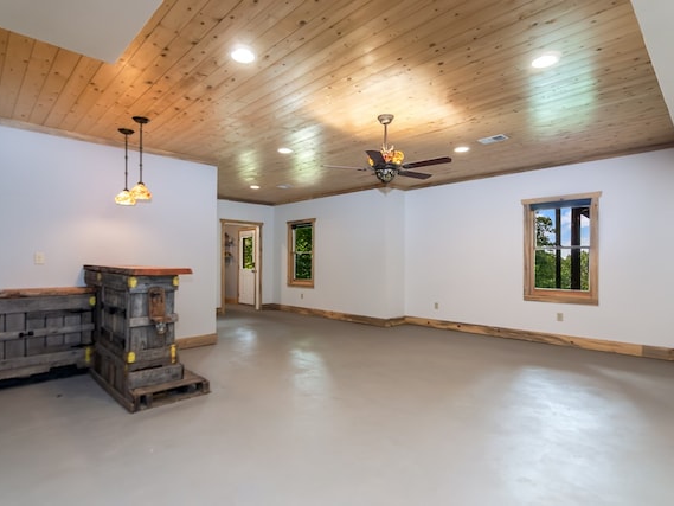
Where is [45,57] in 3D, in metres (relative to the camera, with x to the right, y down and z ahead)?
(-2.10, -1.40, 2.70)

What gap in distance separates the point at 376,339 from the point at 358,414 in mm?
2930

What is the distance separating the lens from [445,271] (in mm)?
6804

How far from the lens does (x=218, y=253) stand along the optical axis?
851 cm

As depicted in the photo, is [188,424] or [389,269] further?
[389,269]

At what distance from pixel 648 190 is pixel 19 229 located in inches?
294

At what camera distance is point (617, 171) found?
16.8 feet

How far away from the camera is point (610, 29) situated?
2.37 metres

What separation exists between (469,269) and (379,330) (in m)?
1.88

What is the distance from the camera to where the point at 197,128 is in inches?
164

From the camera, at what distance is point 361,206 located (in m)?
7.53

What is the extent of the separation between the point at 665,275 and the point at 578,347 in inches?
54.6

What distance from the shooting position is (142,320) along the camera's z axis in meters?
3.20

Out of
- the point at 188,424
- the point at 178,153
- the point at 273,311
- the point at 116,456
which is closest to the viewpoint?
the point at 116,456

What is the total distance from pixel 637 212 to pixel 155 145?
6.27m

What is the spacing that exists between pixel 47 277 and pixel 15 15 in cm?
315

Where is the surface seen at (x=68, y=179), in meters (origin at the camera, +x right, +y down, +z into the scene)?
(-3.09, -0.84, 4.31)

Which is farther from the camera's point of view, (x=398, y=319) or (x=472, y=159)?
(x=398, y=319)

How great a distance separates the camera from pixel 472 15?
2251mm

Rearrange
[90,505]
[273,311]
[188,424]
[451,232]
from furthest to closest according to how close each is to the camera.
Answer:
[273,311], [451,232], [188,424], [90,505]

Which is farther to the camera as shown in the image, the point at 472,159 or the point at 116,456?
the point at 472,159

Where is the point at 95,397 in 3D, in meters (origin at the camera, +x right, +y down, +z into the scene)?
(-2.15, 1.29, 3.35)

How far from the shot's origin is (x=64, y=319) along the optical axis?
12.9 feet
